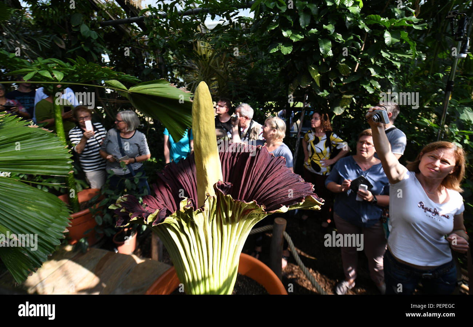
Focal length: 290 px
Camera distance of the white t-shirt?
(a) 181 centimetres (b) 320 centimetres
(a)
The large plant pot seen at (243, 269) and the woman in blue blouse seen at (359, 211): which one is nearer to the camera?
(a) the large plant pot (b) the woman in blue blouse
(a)
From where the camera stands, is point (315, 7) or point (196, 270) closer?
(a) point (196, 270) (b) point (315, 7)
(a)
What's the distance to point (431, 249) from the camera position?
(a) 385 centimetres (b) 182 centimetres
(b)
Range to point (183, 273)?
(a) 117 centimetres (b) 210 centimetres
(a)
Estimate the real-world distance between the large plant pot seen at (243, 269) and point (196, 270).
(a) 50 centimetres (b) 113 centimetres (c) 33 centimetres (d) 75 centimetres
(a)
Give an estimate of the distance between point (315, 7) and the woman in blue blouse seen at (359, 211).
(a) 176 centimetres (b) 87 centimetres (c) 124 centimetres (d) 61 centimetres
(a)
